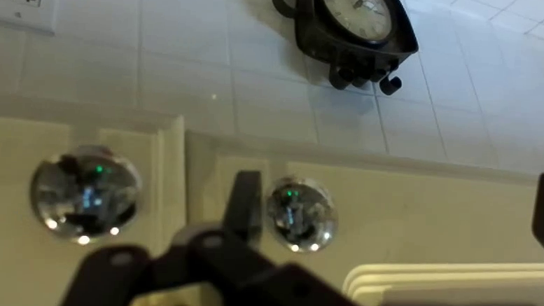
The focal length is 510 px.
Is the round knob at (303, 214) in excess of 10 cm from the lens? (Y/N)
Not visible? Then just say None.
Y
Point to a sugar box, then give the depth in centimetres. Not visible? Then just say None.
None
